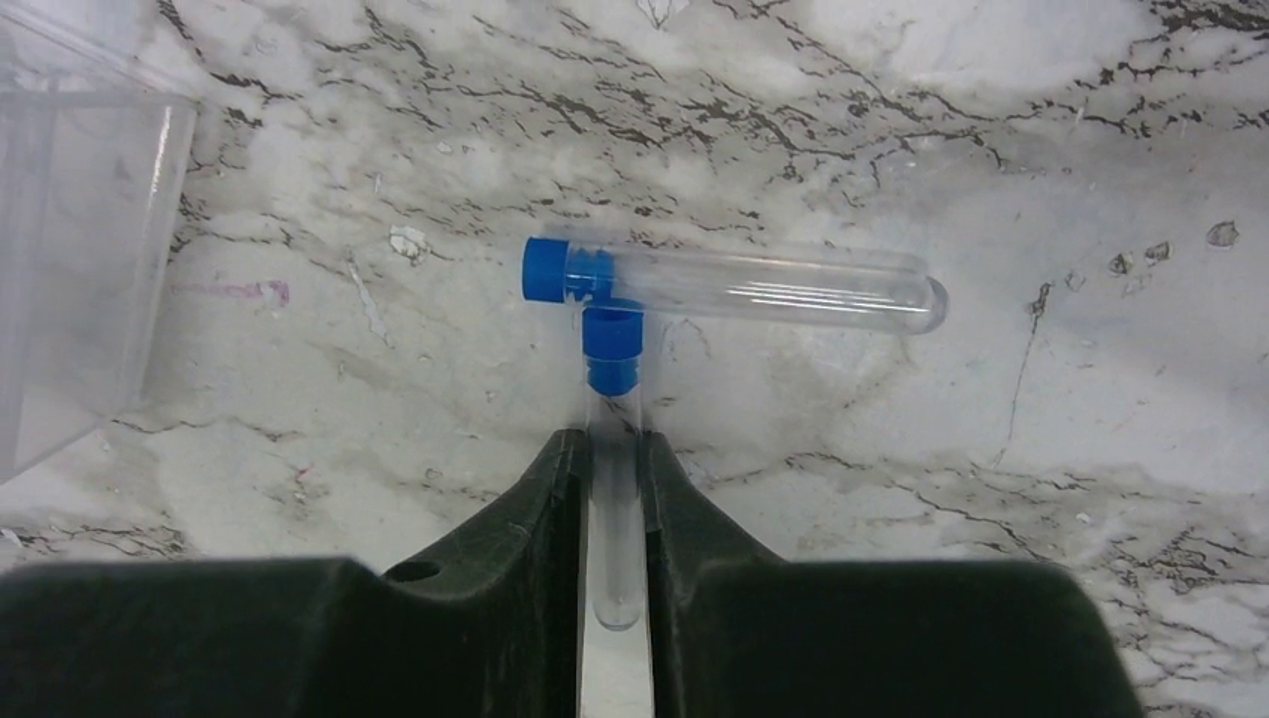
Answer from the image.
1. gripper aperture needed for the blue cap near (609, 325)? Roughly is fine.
roughly 12 millimeters
